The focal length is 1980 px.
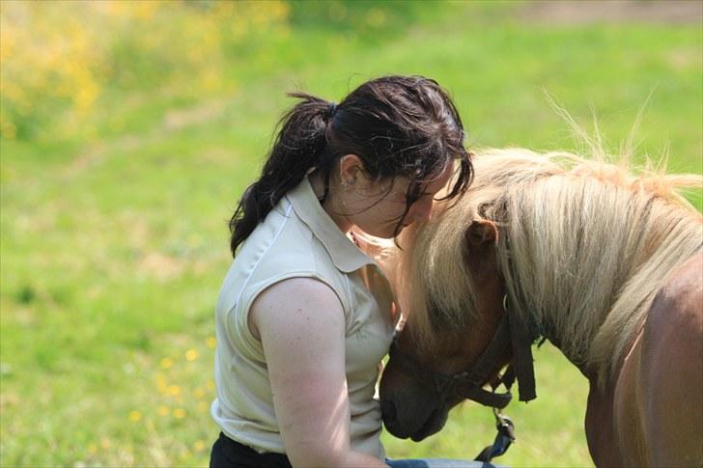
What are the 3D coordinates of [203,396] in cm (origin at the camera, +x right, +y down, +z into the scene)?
(-72, 79, 963)

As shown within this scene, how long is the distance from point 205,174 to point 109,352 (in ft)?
23.6

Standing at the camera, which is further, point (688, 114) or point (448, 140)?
point (688, 114)

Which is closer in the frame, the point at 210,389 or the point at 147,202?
the point at 210,389

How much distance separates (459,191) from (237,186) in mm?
12326

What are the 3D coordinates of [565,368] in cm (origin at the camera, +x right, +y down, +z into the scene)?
(115, 72, 1067)

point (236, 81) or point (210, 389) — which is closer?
point (210, 389)

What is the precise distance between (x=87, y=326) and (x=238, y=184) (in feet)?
19.8

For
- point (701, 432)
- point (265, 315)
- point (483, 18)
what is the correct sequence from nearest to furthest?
point (701, 432) → point (265, 315) → point (483, 18)

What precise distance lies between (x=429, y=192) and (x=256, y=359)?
57cm

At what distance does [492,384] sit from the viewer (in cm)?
531

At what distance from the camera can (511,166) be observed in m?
5.09

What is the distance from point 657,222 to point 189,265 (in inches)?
360

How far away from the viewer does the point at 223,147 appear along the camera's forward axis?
19609 millimetres

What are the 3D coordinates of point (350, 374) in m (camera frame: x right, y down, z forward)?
(0.00, 0.35, 4.88)

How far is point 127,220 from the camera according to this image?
15352 millimetres

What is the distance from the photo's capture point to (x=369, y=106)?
14.9 feet

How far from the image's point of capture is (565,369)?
1064 centimetres

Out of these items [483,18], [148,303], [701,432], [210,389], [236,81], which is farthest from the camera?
[483,18]

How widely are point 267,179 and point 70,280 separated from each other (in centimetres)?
783

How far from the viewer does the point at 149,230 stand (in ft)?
49.3

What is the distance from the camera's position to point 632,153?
513 centimetres

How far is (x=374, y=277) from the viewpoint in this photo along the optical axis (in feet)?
16.9
